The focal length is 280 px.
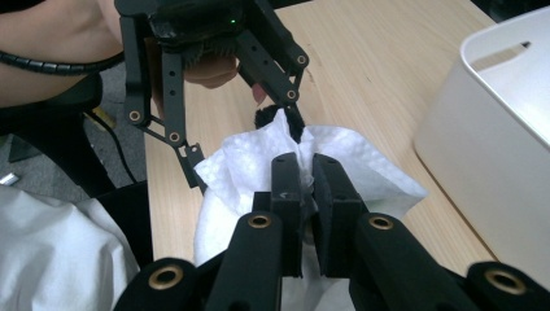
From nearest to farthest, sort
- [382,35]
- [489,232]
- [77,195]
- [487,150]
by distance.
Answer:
[487,150]
[489,232]
[382,35]
[77,195]

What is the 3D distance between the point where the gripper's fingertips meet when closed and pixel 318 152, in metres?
0.02

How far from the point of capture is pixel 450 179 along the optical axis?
0.30m

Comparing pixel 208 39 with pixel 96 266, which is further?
pixel 96 266

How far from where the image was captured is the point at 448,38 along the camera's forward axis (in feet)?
1.52

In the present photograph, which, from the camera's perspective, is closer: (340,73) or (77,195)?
(340,73)

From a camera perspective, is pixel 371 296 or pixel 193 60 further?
pixel 193 60

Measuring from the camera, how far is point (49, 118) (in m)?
0.40

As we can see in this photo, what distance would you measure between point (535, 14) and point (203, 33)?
0.987 ft

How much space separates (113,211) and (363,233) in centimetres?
45.8

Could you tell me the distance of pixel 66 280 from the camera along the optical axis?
13.19 inches

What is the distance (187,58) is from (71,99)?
346 mm

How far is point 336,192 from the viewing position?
77 millimetres

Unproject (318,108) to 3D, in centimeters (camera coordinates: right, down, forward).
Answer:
(6.3, -6.8, 40.9)

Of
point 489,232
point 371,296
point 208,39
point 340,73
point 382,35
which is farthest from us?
point 382,35

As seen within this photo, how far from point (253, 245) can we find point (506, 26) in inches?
12.48

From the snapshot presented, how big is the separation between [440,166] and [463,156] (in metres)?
0.04

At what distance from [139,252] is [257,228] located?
412 mm

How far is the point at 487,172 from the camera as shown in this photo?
0.26m

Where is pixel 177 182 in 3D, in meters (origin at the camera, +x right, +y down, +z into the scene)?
(-0.126, 0.034, 0.362)

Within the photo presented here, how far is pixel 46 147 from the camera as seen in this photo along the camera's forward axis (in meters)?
0.46

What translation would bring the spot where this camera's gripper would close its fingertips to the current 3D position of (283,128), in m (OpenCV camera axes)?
(-0.005, -0.018, 0.011)

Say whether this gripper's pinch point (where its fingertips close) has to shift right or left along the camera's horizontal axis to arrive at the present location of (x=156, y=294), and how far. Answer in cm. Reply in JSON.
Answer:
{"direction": "left", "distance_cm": 3.0}

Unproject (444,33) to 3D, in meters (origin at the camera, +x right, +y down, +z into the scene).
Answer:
(0.286, -0.207, 0.473)

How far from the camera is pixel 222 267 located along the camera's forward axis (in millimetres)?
54

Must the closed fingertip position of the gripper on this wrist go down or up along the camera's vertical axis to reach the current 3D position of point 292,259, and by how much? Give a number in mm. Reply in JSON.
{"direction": "down", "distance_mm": 22}

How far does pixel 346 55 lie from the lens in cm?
46.1
